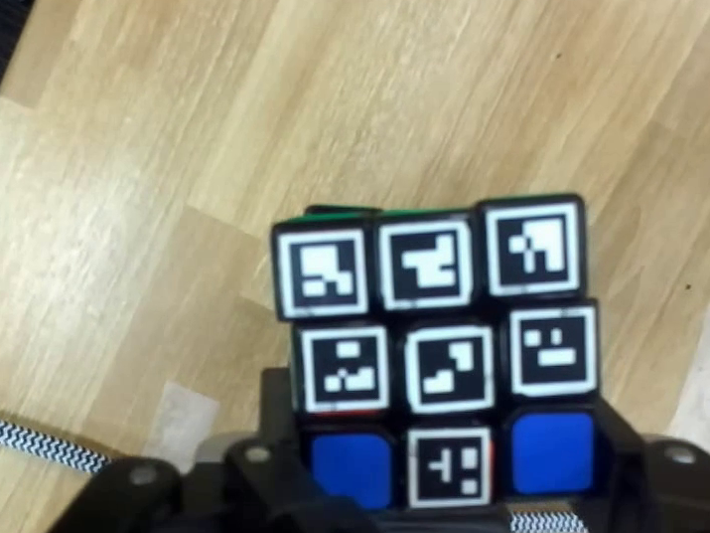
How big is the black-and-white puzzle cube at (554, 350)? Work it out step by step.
Real size ≈ 1.6 cm
Opposite edges: (508, 354), (597, 347)
Size in pixels = √((597 - 508)² + (354 - 347)²) = 89 px
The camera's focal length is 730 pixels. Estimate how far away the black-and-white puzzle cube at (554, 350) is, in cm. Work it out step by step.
Distance from the camera = focal length × real size / size in pixels = 730 × 1.6 / 89 = 13.1 cm
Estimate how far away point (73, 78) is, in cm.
22.1
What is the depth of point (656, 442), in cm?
12.8
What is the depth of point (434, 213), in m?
0.126
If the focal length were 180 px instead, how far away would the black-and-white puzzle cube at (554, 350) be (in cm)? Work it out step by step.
Distance from the camera = focal length × real size / size in pixels = 180 × 1.6 / 89 = 3.2 cm
